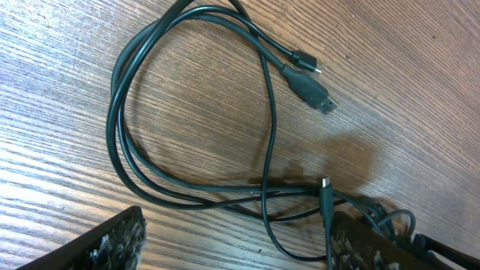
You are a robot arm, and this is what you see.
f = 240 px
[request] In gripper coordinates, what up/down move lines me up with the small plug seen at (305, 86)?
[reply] up 2.8 cm
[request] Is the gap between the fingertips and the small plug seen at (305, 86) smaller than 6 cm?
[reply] no
